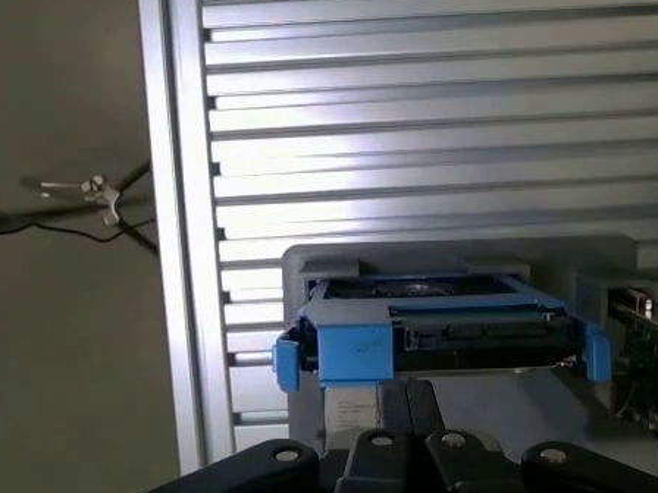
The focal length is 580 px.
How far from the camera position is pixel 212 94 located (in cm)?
35.3

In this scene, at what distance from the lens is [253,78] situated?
1.150 ft

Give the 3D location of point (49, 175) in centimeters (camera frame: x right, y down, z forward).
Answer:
(-57.4, -14.7, 121.0)

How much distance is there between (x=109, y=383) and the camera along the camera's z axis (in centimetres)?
124.4

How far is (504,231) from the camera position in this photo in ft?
1.156

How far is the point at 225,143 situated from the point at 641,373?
274 mm

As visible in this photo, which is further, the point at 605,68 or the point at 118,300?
the point at 118,300

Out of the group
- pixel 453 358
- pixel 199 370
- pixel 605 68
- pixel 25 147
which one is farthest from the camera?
pixel 25 147

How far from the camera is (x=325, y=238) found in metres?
0.358

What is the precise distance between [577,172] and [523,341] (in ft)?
0.599

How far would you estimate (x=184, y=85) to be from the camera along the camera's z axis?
35.4cm

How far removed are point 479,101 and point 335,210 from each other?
0.359 ft

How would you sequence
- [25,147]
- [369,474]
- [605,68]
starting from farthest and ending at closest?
1. [25,147]
2. [605,68]
3. [369,474]

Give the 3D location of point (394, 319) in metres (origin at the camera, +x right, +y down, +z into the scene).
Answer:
(0.025, 0.028, 0.220)

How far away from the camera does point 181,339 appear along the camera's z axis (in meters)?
0.372

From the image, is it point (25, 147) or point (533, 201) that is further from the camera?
point (25, 147)

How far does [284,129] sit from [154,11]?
0.105m

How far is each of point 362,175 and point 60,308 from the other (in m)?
1.070

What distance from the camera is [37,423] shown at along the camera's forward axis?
1.273m

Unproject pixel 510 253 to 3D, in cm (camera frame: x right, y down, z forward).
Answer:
(11.2, 0.4, 35.0)

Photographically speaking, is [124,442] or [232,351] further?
[124,442]

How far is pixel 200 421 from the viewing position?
0.383 metres

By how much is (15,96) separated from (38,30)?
14.2 centimetres
